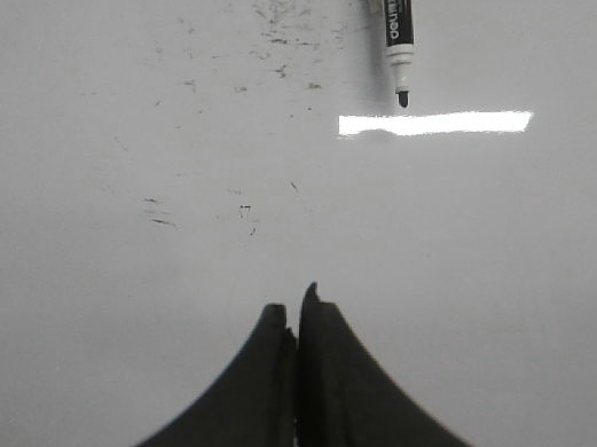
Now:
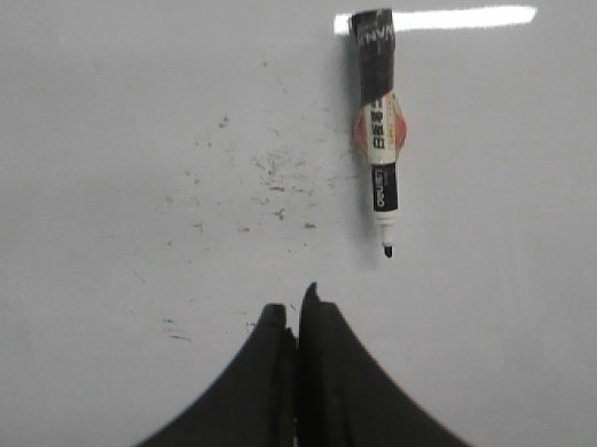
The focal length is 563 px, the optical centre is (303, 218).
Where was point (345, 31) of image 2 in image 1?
out of view
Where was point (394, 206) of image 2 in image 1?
[410, 41]
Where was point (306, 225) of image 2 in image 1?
[310, 85]
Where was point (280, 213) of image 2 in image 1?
[281, 71]
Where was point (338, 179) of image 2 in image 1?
[347, 30]
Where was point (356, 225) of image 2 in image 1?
[367, 85]
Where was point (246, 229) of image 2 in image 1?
[244, 89]
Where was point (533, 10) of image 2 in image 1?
out of view
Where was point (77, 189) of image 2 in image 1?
[59, 37]
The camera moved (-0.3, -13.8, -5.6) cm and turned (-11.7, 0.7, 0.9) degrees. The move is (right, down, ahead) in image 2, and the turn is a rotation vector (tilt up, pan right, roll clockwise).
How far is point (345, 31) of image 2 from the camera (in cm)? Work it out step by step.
Match in image 1: out of view, so can't triangulate
Depth ≈ 31.0 cm
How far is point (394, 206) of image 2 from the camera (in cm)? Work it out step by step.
Match in image 1: (410, 41)
Lens distortion: small
Corrected for the turn = (410, 41) rotated by (11.7, -0.7, -0.9) degrees = (408, -97)
Shift in y = -97 − 206 = -303 px
Pixels from centre = -97 − 218 = -315 px
Depth = (focal length × move down − pixels from centre × move ahead) / shift = (563 × (-13.8) − (-315) × (-5.6)) / (-303) = (-7769.4 − 1764) / (-303) = -9533.4 / (-303) = 31.5 cm
